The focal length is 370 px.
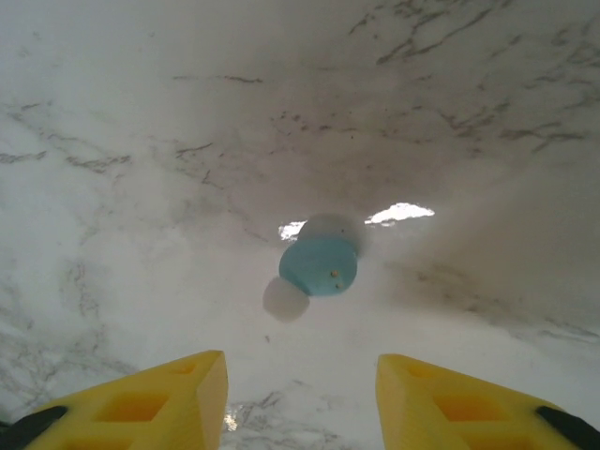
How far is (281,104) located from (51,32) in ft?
0.228

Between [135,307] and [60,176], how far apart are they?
0.205 feet

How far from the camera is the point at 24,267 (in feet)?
0.599

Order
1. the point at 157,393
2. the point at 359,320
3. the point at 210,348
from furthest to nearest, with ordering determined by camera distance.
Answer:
the point at 210,348 → the point at 359,320 → the point at 157,393

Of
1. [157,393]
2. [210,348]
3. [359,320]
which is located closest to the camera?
[157,393]

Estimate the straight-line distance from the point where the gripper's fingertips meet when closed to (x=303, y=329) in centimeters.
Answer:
3.4

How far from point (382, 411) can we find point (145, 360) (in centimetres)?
14.2

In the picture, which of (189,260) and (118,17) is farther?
(189,260)

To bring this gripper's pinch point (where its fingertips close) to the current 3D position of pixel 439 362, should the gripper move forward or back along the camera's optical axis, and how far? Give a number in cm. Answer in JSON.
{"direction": "forward", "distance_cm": 1.8}

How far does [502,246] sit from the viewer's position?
8.5 centimetres

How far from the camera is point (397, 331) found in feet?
0.365

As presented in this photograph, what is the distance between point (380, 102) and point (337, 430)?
0.135m

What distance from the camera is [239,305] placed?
133 mm

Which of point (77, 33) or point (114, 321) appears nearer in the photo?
point (77, 33)

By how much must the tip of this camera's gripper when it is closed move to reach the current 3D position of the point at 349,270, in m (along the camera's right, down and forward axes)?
(0.012, -0.025, 0.002)

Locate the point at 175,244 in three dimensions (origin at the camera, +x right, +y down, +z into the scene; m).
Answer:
(-0.043, 0.006, 0.129)

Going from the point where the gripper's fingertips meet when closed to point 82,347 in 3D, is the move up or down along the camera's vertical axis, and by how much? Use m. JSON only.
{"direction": "down", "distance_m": 0.032}

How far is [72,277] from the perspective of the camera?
16.9 cm

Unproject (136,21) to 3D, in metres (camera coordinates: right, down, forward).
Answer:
(-0.040, -0.050, 0.089)

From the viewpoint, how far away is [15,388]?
30.8cm

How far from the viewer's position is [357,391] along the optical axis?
0.441ft

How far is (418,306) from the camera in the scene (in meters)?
0.103

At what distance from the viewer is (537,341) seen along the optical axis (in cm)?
9.5

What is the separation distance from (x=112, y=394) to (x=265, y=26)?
8.0 centimetres

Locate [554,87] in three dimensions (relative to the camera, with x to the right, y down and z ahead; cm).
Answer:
(4.6, -2.5, 6.6)

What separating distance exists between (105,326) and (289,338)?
0.107 metres
